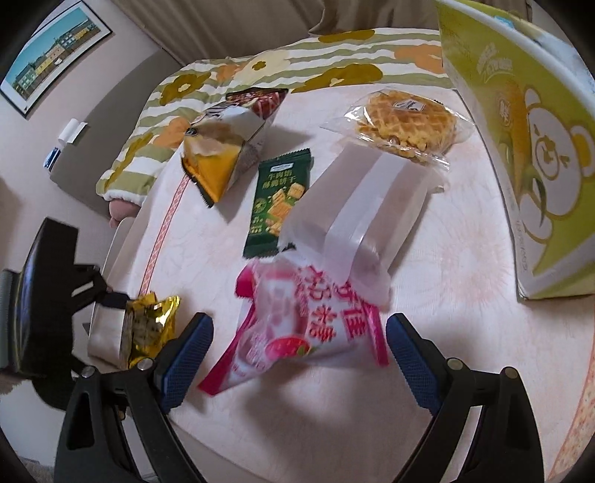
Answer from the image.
**Question:** How far from the camera would you say the table seen at (446, 260) is?
A: 0.12 metres
B: 0.24 metres
C: 0.49 metres
**Answer:** A

**Question:** distance camera the pink packet seen at (298, 327)
A: 0.13 metres
B: 0.09 metres
**Answer:** B

**Question:** What distance is the point at (381, 350) from the camera at?
A: 0.19 metres
B: 0.32 metres
C: 0.11 metres
D: 0.06 metres
**Answer:** C

**Question:** Who's closer to the camera, the point at (129, 379) or the bagged waffle seen at (405, 122)?
A: the bagged waffle seen at (405, 122)
B: the point at (129, 379)
**Answer:** B

**Question:** Camera-to-point at (349, 332) range?
A: 0.17 metres
B: 0.10 metres
**Answer:** B

